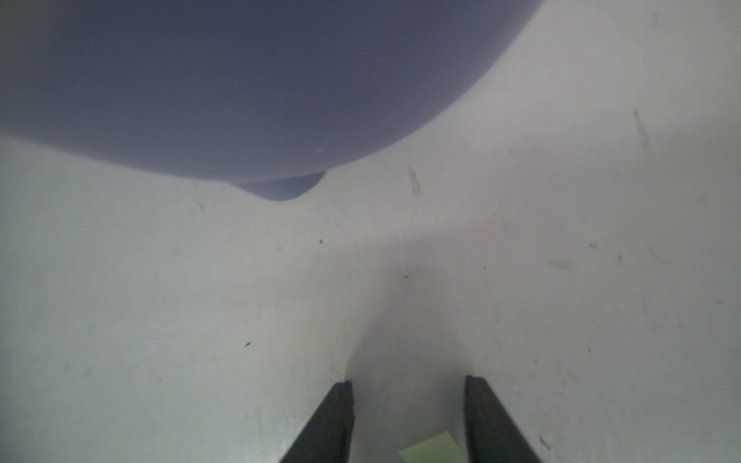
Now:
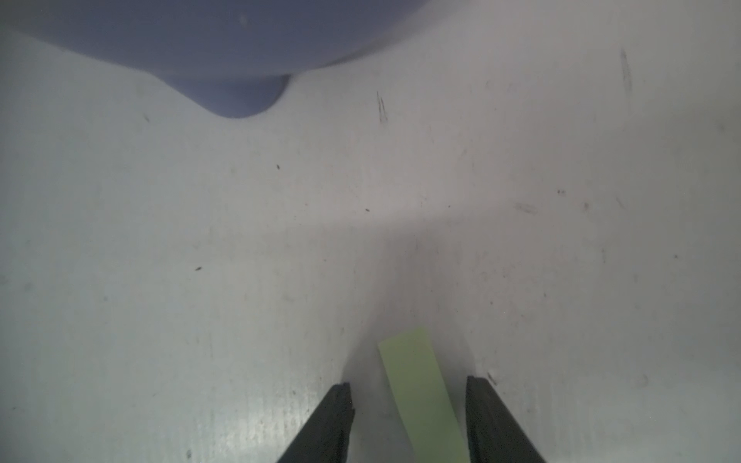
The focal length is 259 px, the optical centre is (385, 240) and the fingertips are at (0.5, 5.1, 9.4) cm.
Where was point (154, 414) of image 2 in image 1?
out of view
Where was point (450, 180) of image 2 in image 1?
[484, 243]
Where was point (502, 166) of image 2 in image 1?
[533, 225]
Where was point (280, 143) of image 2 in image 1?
[322, 219]
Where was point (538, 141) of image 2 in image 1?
[567, 197]
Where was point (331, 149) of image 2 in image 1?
[369, 222]
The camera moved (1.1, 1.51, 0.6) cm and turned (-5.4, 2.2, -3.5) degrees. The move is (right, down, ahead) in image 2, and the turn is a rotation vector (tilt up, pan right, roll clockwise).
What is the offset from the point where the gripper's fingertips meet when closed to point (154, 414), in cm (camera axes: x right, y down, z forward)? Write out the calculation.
Match in image 1: out of view, so can't triangulate
Depth by eye: about 9.4 cm
Right of the camera: about -8.4 cm
Down from the camera: about 5.9 cm
Offset = (right, down, depth) - fingertips = (-8.4, 5.9, 9.4) - (0.5, 5.1, 9.4) = (-8.9, 0.8, 0.0) cm
Between the fingers? no
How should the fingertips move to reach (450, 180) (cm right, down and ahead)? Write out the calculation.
Match in image 1: (484, 243)
Lens distortion: small, but non-square pixels can throw off triangulation
Depth by eye: about 10.3 cm
Right of the camera: about 2.6 cm
Down from the camera: about -2.2 cm
Offset = (right, down, depth) - fingertips = (2.6, -2.2, 10.3) - (0.5, 5.1, 9.4) = (2.1, -7.3, 0.9) cm
Between the fingers? no
